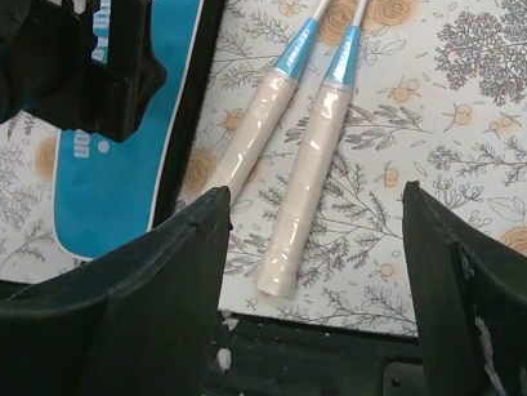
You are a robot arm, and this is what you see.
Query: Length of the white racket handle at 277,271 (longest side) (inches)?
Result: 6.2 inches.
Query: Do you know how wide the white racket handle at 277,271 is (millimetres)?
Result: 26 millimetres.
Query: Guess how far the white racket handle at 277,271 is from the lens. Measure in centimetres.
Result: 36.3 centimetres.
